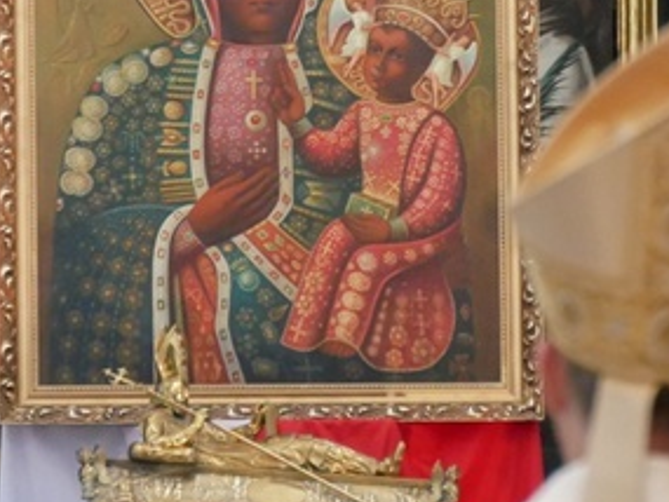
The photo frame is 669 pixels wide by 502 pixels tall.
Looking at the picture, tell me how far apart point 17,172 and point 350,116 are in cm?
102

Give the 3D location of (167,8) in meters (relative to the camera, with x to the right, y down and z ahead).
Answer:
(-0.45, -0.66, 16.13)

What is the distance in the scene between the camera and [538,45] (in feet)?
55.2

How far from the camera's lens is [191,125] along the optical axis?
53.1 ft

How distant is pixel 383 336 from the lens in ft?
52.5

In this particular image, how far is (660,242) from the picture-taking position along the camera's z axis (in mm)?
6190

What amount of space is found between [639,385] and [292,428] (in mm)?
9830

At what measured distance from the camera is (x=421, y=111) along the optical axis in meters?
16.2

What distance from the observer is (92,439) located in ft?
52.0

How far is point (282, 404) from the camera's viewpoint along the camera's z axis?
1578cm

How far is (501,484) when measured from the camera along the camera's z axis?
1595 cm

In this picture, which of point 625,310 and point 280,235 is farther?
point 280,235

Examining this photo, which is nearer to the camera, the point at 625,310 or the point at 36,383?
the point at 625,310

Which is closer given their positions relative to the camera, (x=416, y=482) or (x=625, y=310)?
(x=625, y=310)

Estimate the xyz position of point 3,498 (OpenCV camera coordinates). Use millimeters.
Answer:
(-876, 656, 15825)

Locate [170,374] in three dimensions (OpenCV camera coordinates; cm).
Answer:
(-40, 30, 1470)

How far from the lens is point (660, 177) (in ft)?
20.2

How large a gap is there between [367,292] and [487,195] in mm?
415

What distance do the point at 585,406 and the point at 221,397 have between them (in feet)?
31.0

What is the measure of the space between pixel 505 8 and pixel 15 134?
134 cm

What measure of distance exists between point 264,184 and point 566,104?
154cm
